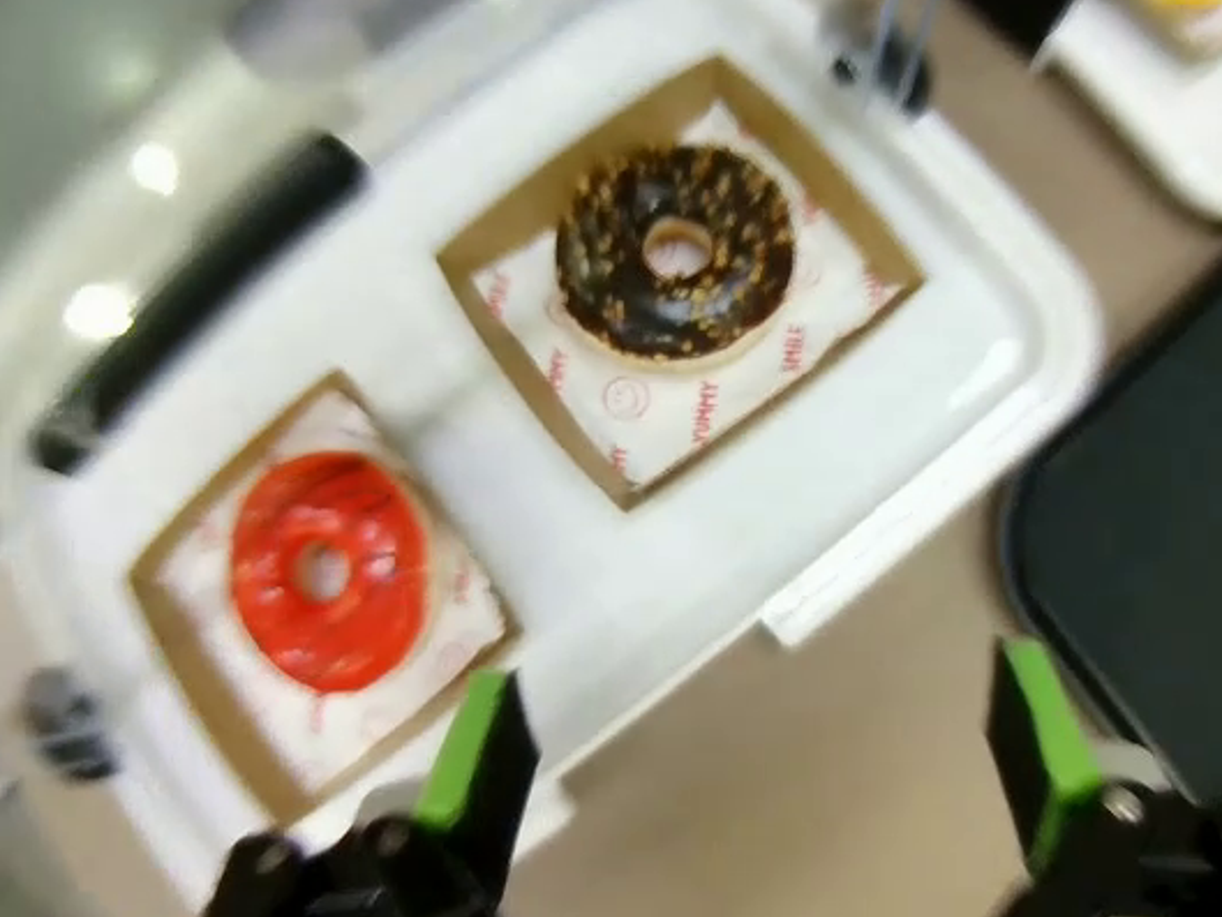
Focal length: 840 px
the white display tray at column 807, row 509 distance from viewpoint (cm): 31.7
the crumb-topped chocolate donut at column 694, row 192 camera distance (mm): 309
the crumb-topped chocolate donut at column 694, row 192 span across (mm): 88
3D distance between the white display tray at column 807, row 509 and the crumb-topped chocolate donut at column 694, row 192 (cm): 12.8
